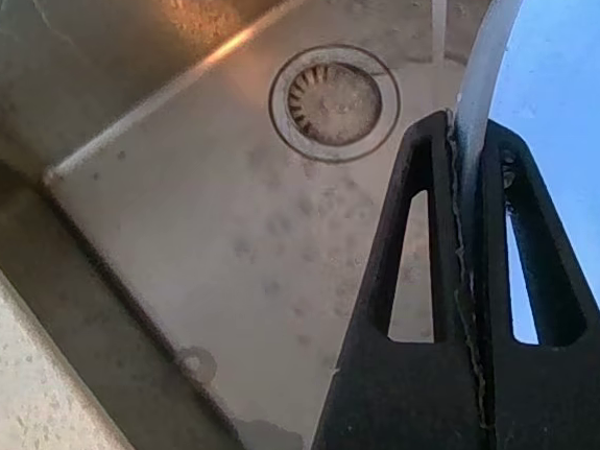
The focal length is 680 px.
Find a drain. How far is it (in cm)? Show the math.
Pixel: (333, 88)
Opposite edges: (270, 104), (399, 104)
Size in pixels = 399 - 270 = 129 px
Real size ≈ 11.6 cm
Depth = focal length × real size / size in pixels = 680 × 11.6 / 129 = 61.1 cm
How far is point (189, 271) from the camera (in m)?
0.556
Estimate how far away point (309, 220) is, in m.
0.576
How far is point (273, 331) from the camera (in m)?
0.541
